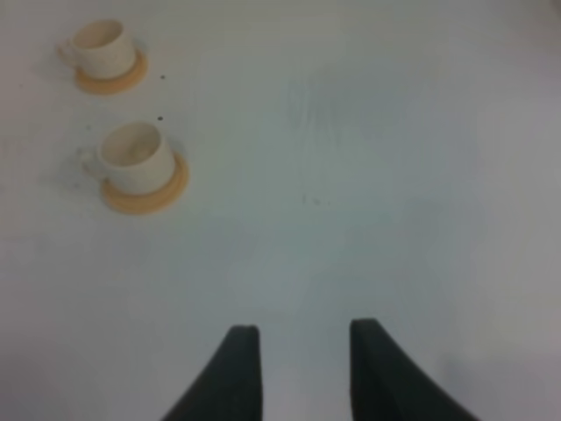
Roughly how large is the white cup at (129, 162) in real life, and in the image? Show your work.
Real span ≈ 6.2 cm
Endpoints: (112, 131), (146, 193)
Span in pixels = √((146 - 112)² + (193 - 131)²) = 71 px
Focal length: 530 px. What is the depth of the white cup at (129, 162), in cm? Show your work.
Distance = focal length · real span / span in pixels = 530 · 6.2 / 71 = 46.3 cm
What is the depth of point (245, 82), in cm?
56.3
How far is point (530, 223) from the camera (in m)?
0.429
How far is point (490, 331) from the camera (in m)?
0.377
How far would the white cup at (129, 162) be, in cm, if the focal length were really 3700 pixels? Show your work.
Distance = focal length · real span / span in pixels = 3700 · 6.2 / 71 = 323.1 cm
